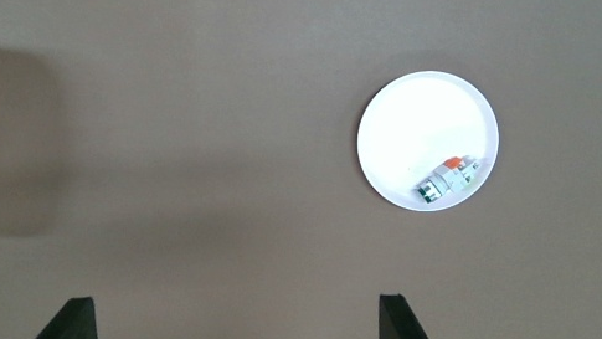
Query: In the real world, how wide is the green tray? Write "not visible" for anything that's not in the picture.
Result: not visible
